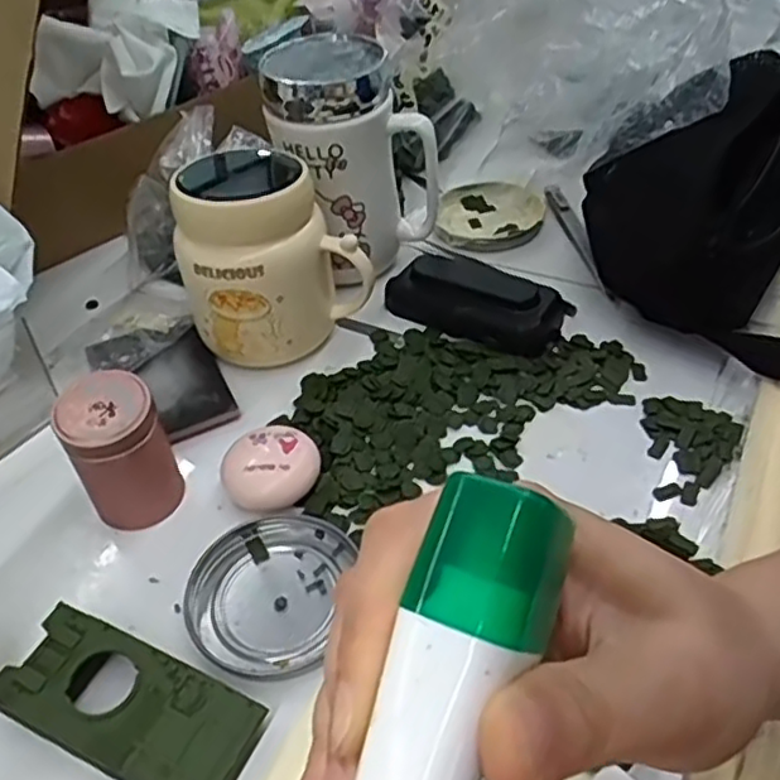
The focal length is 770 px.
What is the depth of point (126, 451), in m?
0.355
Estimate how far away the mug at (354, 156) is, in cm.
48.3
